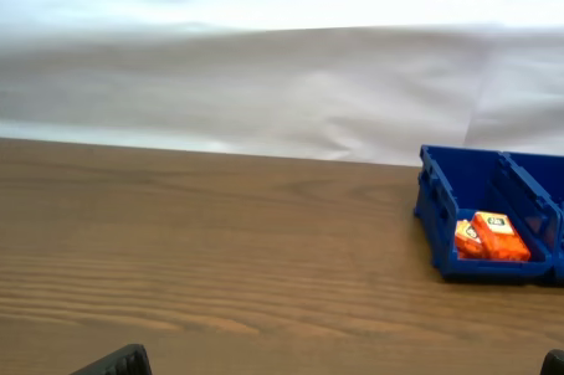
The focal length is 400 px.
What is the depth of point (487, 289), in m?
0.388
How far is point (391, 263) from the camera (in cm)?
41.0
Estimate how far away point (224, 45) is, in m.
0.518
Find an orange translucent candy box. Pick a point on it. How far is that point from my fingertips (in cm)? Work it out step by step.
Where the fingertips would meet: pixel (337, 373), depth ≈ 9.6 cm
Orange translucent candy box: pixel (503, 246), depth ≈ 37.8 cm
Ahead = object depth − fingertip depth = 37.8 − 9.6 = 28.2 cm
Right of the fingertips ≈ 15.7 cm
Down from the fingertips ≈ -1.5 cm
Straight-line distance = √(ahead² + right² + down²) = √(28.2² + 15.7² + (-1.5)²) = 32.3 cm
